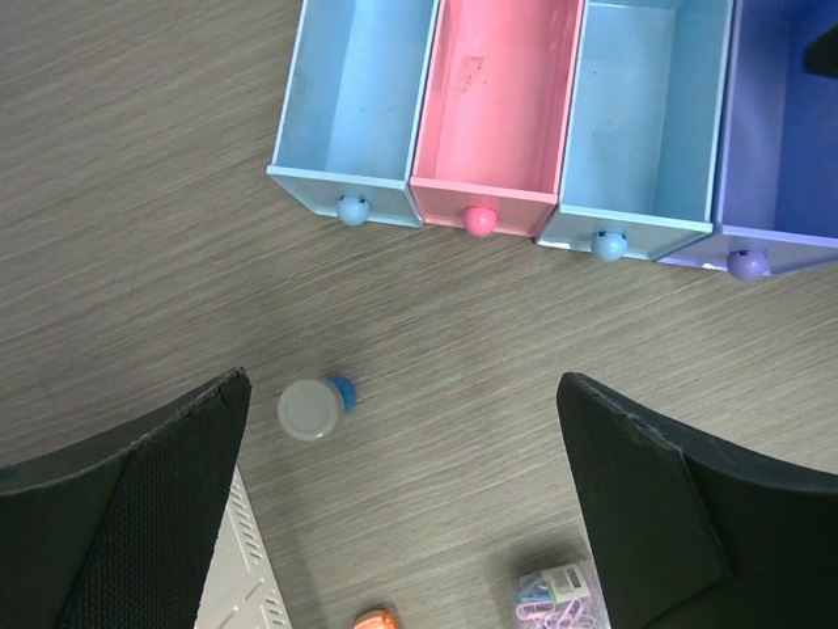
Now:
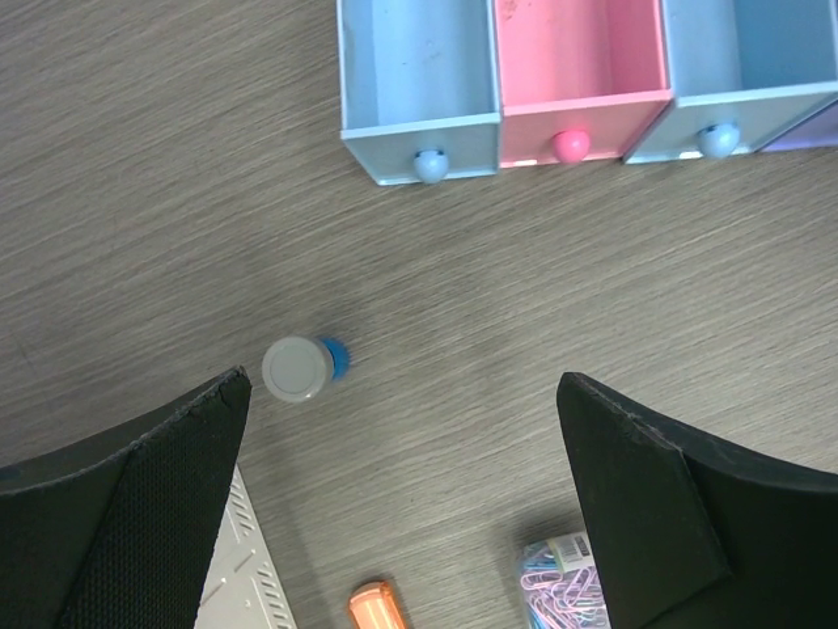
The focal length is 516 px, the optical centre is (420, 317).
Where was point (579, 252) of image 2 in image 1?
[572, 299]
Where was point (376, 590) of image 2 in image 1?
[378, 618]
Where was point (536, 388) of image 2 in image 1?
[530, 427]
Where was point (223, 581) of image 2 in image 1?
[235, 609]
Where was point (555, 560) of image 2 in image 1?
[549, 591]
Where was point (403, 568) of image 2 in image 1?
[404, 596]
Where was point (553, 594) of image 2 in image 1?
[546, 624]
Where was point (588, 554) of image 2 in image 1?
[579, 585]
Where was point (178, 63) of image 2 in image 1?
[200, 115]
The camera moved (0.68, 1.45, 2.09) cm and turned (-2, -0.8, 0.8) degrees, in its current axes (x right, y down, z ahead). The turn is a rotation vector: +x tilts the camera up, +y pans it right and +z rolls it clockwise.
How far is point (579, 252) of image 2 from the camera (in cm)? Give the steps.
In image 1: (572, 299)
Lens distortion: small
With the camera's turn undone = (572, 299) rotated by (2, 0.8, -0.8) degrees = (580, 279)
Shift in y = 279 - 252 = 27 px
Pixels from centre = 279 - 317 = -38 px
Depth = (focal length · move down - pixels from centre · move ahead) / shift = (516 · 1.45 - (-38) · 2.09) / 27 = (748.2 - (-79.42)) / 27 = 827.62 / 27 = 30.7 cm
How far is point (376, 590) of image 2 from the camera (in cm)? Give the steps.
In image 1: (378, 618)
Lens distortion: small
With the camera's turn undone = (378, 618) rotated by (2, 0.8, -0.8) degrees = (390, 595)
Shift in x = 390 - 376 = 14 px
Pixels from centre = 390 - 420 = -30 px
Depth = (focal length · move right - pixels from centre · move ahead) / shift = (516 · 0.68 - (-30) · 2.09) / 14 = (350.88 - (-62.7)) / 14 = 413.58 / 14 = 29.5 cm
